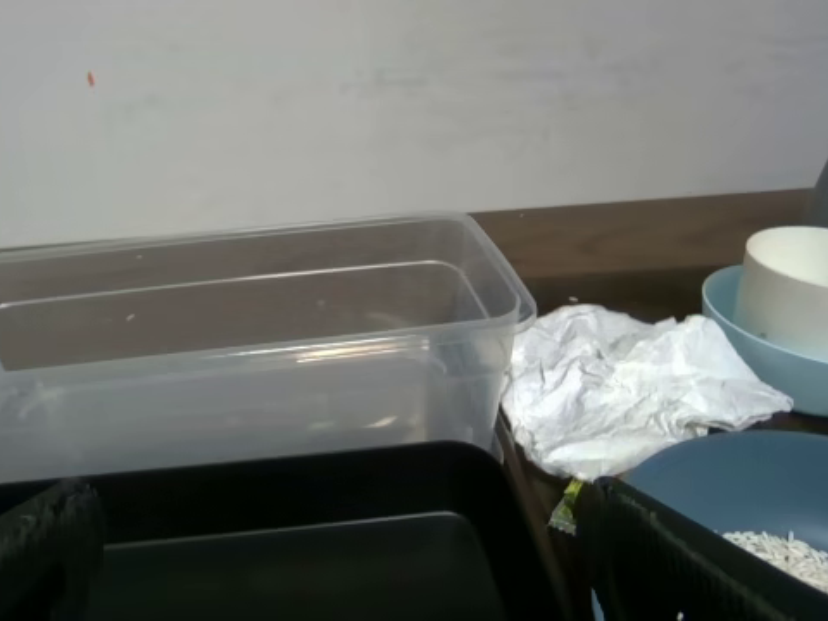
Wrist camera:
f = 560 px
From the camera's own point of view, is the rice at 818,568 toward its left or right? right
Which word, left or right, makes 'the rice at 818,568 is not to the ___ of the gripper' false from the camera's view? right
